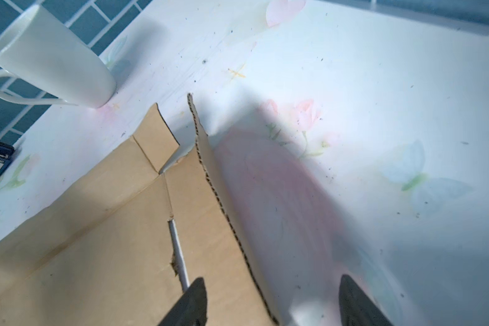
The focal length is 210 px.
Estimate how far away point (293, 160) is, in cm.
16.9
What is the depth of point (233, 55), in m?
0.253
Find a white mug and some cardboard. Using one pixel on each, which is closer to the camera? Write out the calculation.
White mug: pixel (38, 52), depth ~ 24.1 cm
Cardboard: pixel (78, 280), depth ~ 20.0 cm
Compare the depths: 20.0 < 24.1
Closer to the camera: cardboard
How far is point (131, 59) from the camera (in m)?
0.345
